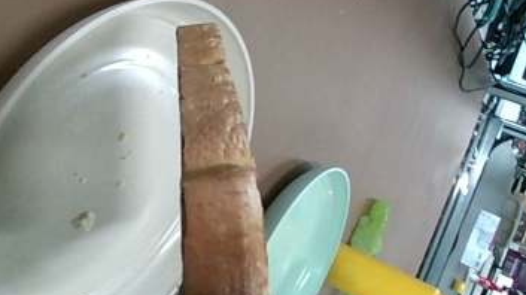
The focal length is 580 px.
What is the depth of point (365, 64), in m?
0.583
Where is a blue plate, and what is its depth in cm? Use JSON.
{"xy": [307, 213], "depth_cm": 55.8}
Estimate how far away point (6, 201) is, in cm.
23.8
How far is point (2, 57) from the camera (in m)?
0.222
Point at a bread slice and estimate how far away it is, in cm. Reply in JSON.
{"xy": [224, 246], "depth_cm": 12.0}
